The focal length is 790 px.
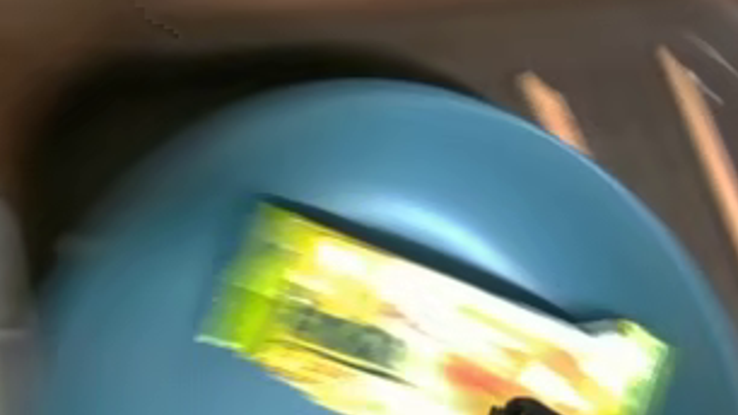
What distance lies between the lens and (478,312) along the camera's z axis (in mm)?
248

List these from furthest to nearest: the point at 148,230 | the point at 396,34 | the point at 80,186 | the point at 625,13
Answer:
the point at 625,13
the point at 396,34
the point at 80,186
the point at 148,230

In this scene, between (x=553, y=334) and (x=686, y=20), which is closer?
(x=553, y=334)

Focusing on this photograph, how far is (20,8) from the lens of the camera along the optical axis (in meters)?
0.243

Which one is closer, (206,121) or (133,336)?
(133,336)

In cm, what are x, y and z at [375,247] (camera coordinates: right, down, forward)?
(0.1, 1.1, 23.6)

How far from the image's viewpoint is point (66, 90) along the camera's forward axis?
242mm

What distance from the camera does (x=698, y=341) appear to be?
23.9cm

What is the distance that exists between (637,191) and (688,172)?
2.3 cm

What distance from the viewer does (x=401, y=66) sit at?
282 mm

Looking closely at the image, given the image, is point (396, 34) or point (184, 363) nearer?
point (184, 363)

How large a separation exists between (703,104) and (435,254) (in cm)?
13.0

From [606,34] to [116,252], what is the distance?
20.4 cm

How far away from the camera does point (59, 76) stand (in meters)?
0.243

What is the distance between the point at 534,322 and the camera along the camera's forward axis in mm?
255

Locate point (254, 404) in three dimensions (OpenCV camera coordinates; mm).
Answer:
(-35, 59, 238)

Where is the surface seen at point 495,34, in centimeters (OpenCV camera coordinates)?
(4.5, -6.3, 29.7)

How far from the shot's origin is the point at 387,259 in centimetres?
23.6

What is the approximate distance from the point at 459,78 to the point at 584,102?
0.159 feet

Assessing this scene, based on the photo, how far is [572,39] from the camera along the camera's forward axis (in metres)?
0.307

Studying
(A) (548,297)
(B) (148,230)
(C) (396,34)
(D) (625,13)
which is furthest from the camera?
(D) (625,13)

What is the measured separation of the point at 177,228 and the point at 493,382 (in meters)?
0.105

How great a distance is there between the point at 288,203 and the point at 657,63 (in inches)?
6.31
